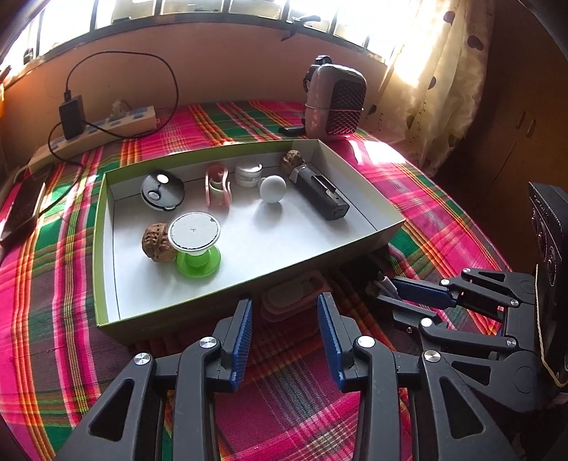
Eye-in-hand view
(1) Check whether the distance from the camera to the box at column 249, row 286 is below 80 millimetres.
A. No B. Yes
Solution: A. No
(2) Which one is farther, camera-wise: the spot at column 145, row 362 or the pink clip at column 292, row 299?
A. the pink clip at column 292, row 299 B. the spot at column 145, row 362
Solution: A. the pink clip at column 292, row 299
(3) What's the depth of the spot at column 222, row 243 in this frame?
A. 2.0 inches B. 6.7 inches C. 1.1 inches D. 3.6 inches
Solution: B. 6.7 inches
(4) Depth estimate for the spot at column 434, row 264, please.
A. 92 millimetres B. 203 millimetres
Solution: B. 203 millimetres
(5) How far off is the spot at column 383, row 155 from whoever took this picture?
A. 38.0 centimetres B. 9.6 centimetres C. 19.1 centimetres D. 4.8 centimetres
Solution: A. 38.0 centimetres
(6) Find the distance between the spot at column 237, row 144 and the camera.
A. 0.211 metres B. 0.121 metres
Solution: A. 0.211 metres
